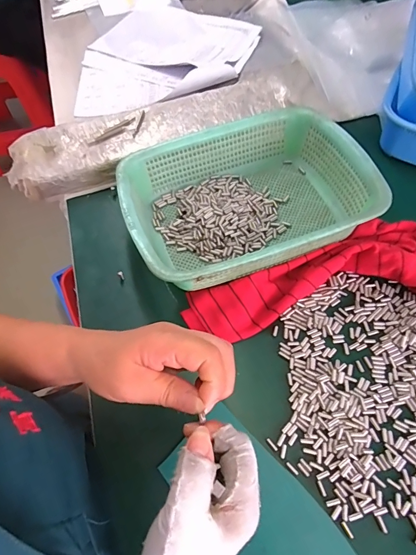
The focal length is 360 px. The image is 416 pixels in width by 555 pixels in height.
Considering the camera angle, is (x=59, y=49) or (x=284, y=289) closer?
(x=284, y=289)

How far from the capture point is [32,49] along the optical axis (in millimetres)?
1195

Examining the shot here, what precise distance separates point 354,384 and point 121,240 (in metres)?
0.334

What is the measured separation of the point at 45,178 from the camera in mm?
502

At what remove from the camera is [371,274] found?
1.462 ft

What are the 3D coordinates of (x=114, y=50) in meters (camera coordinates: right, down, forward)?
(-0.190, -0.460, 0.732)

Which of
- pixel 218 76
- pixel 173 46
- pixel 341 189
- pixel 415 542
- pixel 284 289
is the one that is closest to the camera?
pixel 415 542

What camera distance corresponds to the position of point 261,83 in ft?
1.966

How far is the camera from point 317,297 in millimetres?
439

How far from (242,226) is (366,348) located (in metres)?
0.211

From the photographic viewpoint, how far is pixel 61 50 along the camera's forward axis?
72.8cm

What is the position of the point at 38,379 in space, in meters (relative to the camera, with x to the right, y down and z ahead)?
(-0.150, 0.090, 0.315)

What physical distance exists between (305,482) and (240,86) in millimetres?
574

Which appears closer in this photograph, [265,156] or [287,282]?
[287,282]

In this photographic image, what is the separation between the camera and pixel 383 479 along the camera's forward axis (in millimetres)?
342

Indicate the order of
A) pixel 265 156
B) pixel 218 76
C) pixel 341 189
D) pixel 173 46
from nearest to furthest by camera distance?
pixel 341 189 < pixel 265 156 < pixel 218 76 < pixel 173 46

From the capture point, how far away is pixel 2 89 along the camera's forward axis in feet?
5.202

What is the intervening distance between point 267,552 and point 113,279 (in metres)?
0.331

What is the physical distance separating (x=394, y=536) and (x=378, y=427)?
0.092 meters

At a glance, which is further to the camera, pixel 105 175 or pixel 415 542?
pixel 105 175

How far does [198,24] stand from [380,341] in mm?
721

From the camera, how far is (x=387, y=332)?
1.363 ft

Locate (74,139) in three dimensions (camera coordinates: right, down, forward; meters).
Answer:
(-0.200, -0.206, 0.539)
